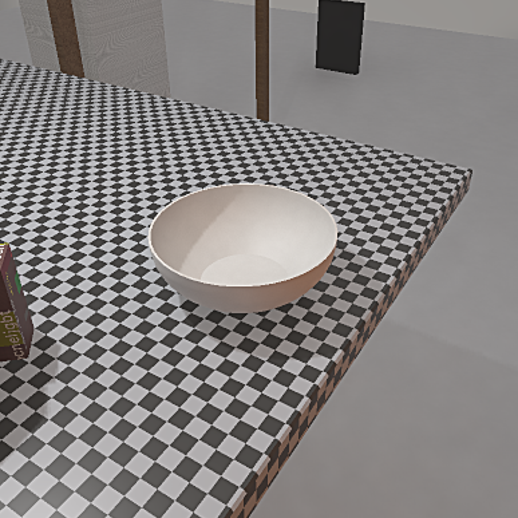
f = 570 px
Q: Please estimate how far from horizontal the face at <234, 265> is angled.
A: 0°.
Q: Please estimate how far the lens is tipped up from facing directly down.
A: 54°.
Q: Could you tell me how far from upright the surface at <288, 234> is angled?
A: 44°.
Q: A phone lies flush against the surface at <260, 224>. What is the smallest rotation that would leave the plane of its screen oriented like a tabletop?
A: 48°.
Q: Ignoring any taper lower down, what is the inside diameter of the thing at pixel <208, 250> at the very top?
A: 14.5 centimetres.
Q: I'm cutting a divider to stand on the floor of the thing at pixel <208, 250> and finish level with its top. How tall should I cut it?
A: 5.2 centimetres.
